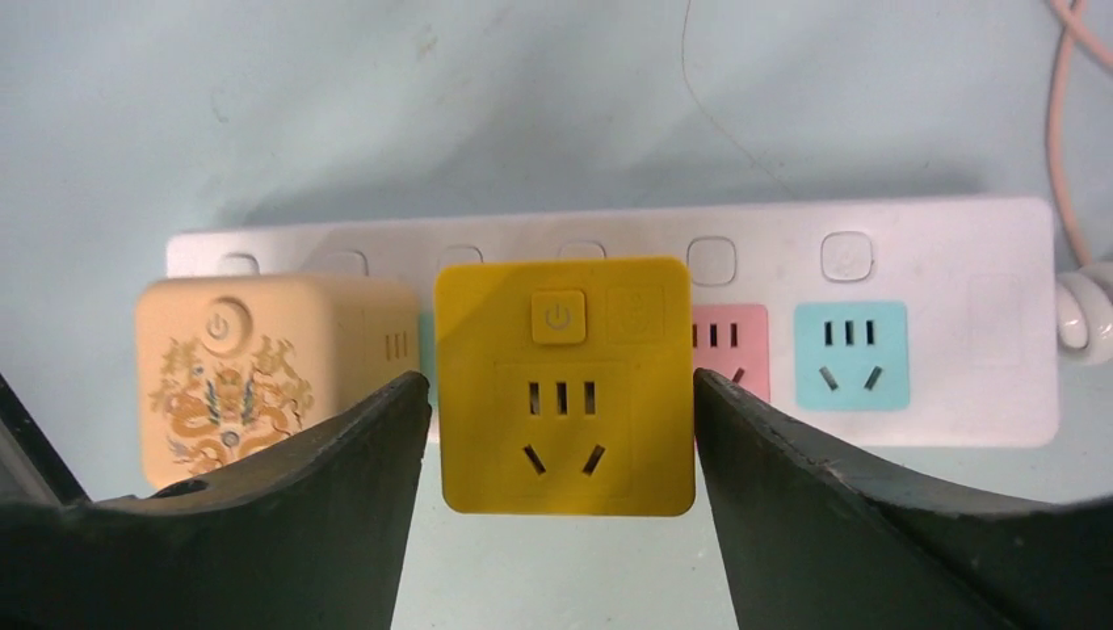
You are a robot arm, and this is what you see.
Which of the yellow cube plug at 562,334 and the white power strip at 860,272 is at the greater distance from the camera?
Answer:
white power strip
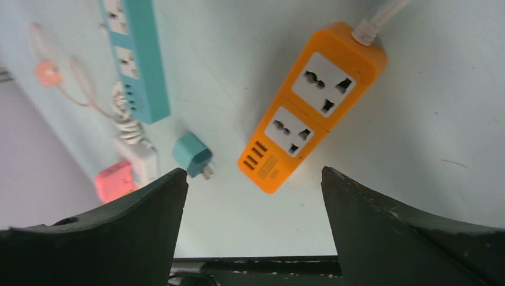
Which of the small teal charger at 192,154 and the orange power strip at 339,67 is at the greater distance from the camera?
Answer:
small teal charger
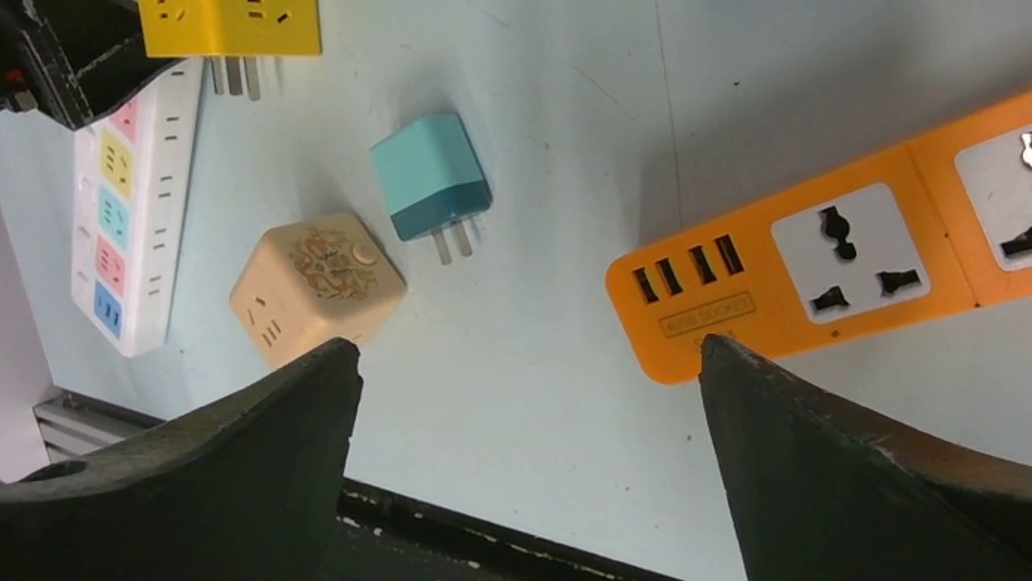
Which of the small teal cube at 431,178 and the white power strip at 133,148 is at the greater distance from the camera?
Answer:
white power strip
